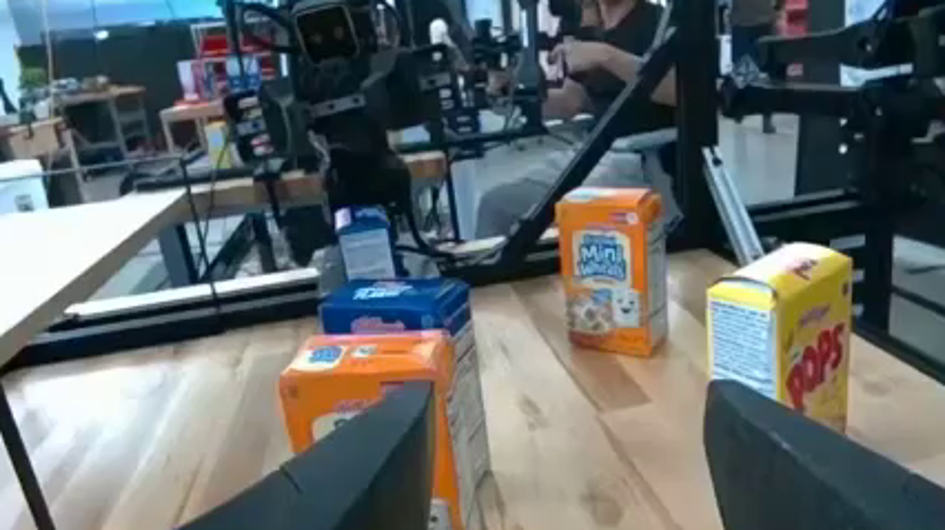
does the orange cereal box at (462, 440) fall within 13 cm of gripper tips No
